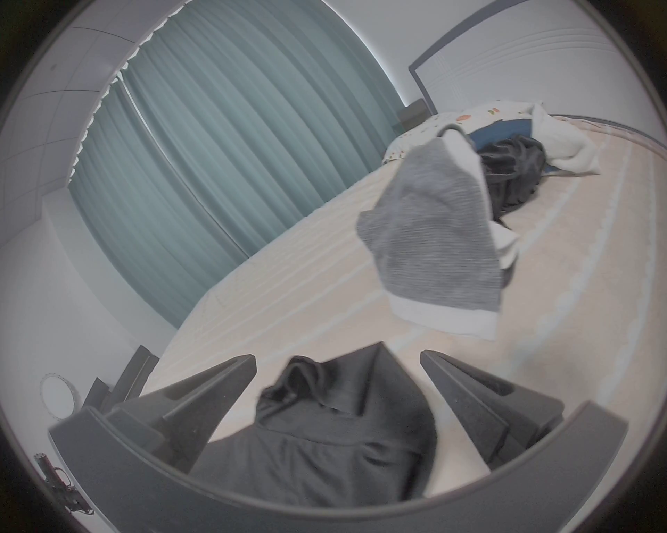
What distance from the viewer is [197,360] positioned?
1.286 feet

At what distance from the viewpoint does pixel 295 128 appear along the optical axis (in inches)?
41.48

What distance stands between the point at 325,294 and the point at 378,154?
4.330 ft

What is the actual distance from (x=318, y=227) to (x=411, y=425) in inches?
25.44

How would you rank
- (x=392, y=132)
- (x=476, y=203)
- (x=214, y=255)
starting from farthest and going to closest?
(x=214, y=255) → (x=392, y=132) → (x=476, y=203)

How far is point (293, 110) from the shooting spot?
98.8 cm

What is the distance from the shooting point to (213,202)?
1.227 metres

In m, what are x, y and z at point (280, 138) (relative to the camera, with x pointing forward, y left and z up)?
(1.077, 0.363, 0.897)

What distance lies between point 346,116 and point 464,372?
148.4 centimetres

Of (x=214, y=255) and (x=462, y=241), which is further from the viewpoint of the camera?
(x=214, y=255)

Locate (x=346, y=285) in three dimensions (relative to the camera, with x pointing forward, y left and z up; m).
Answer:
(0.284, -0.023, -0.030)

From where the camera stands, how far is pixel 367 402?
119 mm

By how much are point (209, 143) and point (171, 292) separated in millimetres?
1608

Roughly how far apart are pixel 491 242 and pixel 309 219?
2.811 feet

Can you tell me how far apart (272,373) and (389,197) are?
0.278 metres

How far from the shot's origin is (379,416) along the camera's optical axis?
103mm

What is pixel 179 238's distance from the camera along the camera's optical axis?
1.327 meters

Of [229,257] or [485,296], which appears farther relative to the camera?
[229,257]

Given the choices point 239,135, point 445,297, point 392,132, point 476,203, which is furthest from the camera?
point 392,132

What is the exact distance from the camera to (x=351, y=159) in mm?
1197

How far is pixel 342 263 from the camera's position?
343 mm

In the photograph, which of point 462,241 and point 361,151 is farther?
point 361,151

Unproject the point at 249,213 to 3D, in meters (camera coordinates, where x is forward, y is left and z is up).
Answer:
(1.313, 0.651, 0.421)
